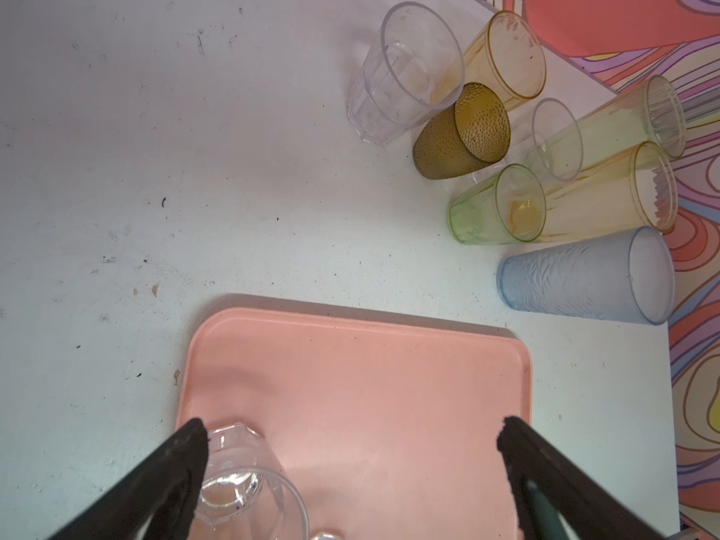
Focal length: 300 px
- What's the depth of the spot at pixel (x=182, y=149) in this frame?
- 243 millimeters
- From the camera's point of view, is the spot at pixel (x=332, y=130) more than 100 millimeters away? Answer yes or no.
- yes
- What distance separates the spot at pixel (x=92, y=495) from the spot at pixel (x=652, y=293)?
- 480 millimeters
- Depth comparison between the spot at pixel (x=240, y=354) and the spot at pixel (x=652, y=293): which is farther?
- the spot at pixel (x=652, y=293)
